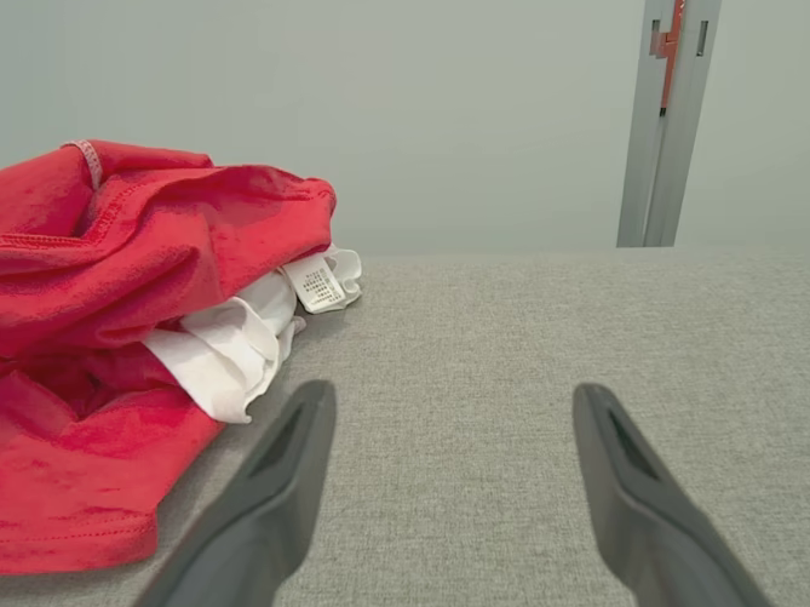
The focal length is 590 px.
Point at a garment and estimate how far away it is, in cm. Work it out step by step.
Position in the image: (104, 239)
Edge pixels: (54, 150), (162, 497)
Size in pixels = √((162 - 54)² + (497 - 150)²) = 363 px
Actual size ≈ 15.3 cm
Depth = focal length × actual size / size in pixels = 590 × 15.3 / 363 = 24.9 cm
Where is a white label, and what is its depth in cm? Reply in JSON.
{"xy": [309, 271], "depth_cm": 34.3}
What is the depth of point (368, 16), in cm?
63.4
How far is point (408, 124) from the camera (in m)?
0.693
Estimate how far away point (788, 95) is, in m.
0.659
